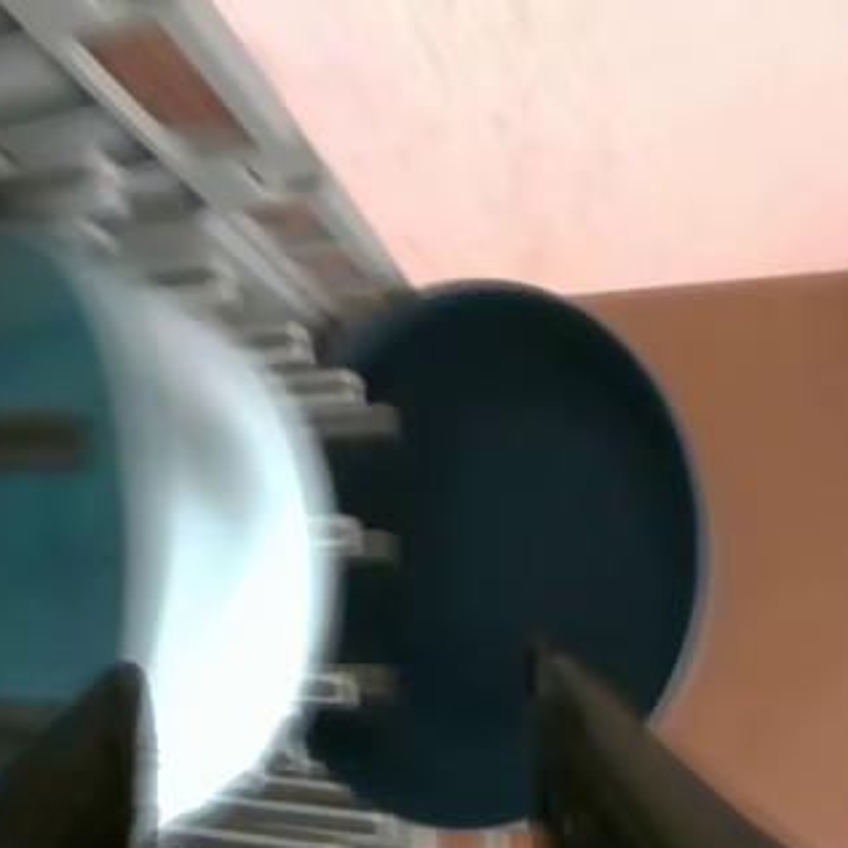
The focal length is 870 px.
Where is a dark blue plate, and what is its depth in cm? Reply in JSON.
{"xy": [528, 488], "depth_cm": 34.4}
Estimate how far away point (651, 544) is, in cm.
30.5
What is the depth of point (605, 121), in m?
0.45
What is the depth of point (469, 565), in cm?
35.2
